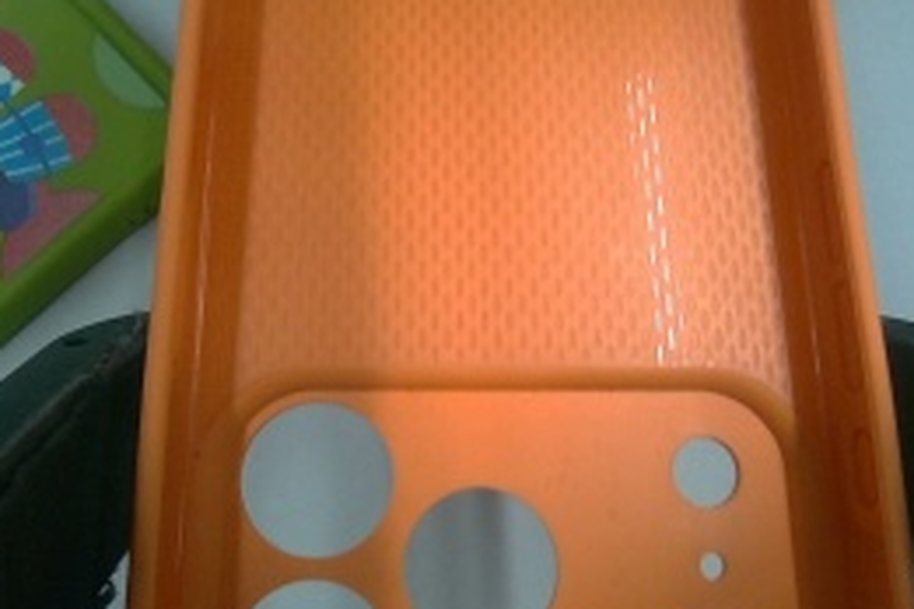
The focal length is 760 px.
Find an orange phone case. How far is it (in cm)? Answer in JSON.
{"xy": [502, 194], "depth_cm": 9.7}
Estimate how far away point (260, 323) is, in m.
0.093
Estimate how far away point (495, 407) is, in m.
0.091
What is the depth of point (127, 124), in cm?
17.1
